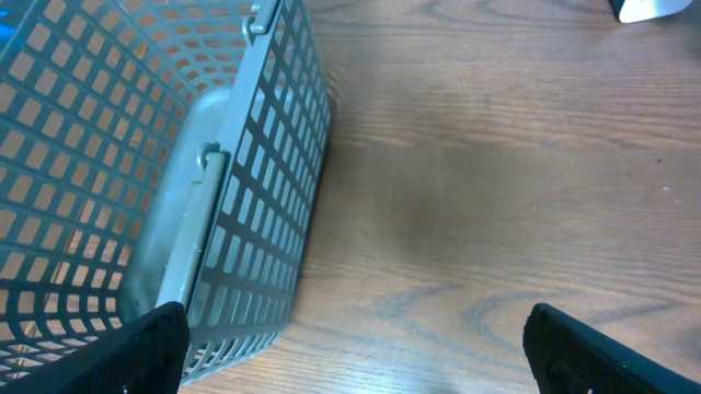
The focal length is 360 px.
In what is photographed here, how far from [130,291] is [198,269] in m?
0.367

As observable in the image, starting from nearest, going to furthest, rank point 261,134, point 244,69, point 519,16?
point 244,69 → point 261,134 → point 519,16

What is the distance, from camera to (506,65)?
0.492m

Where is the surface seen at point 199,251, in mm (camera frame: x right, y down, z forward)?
(-75, 26, 172)

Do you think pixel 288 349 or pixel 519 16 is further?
pixel 519 16

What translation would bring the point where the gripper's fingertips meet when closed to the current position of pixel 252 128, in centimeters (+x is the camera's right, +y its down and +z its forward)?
(-6.8, -8.1, 14.9)

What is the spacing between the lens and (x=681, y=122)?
1.382 feet

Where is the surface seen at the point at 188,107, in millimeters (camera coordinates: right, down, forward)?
(-248, -135, 534)

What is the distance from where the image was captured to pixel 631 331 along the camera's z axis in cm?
36.1

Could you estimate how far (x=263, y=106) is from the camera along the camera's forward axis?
0.850ft

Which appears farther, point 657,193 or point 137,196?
point 137,196

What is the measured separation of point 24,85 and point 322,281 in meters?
0.354

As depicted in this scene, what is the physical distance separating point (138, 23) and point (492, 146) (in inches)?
17.91

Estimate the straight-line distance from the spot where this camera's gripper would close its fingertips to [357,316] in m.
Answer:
0.338

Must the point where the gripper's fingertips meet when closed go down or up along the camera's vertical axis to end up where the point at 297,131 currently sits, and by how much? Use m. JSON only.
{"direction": "up", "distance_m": 0.098}

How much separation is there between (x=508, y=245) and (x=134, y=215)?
0.476 meters

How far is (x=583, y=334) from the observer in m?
0.072

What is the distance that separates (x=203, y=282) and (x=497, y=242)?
0.334 metres

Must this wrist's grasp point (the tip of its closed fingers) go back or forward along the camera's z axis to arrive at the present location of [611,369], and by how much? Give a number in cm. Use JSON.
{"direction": "back", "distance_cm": 3.2}

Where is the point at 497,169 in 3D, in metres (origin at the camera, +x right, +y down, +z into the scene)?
(0.181, -0.035, 0.444)

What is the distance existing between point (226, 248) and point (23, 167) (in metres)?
0.257

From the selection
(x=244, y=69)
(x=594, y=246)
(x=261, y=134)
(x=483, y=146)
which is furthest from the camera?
(x=483, y=146)

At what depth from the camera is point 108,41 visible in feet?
1.292

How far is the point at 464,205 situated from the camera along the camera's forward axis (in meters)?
0.437

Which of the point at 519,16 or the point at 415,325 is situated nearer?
the point at 415,325

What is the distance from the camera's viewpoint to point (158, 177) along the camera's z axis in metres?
0.500

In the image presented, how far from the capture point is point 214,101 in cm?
54.0
